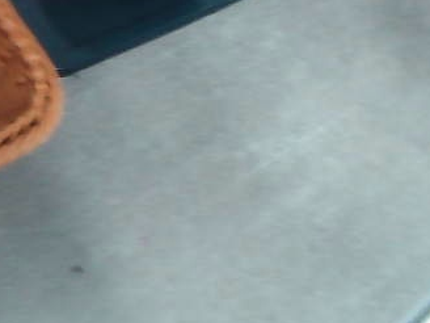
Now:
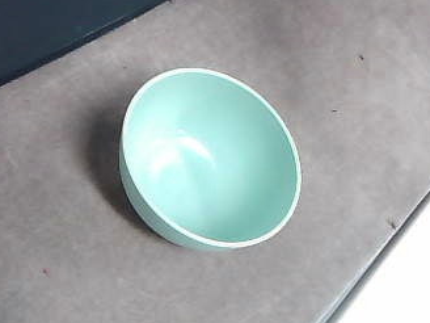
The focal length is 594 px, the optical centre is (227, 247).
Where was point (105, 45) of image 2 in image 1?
[221, 19]
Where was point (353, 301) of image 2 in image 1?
out of view
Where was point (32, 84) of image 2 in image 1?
[147, 54]
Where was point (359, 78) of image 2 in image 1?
out of view
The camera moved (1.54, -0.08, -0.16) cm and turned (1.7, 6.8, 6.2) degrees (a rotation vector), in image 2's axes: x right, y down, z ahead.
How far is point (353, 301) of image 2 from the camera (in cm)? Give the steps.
Same point in image 1: out of view, so can't triangulate
Depth ≈ 44.3 cm
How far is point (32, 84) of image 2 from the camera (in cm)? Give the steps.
Same point in image 1: (147, 54)
Lens distortion: small
Corrected for the turn = (147, 54) rotated by (-1.7, -6.8, -6.2) degrees = (55, 82)
Shift in x = 55 - 32 = 23 px
Pixels from centre = 55 - 227 = -172 px
Depth = (focal length · move right - pixels from centre · move ahead) / shift = (594 · 1.54 - (-172) · (-0.16)) / 23 = (914.76 - 27.52) / 23 = 887.24 / 23 = 38.6 cm
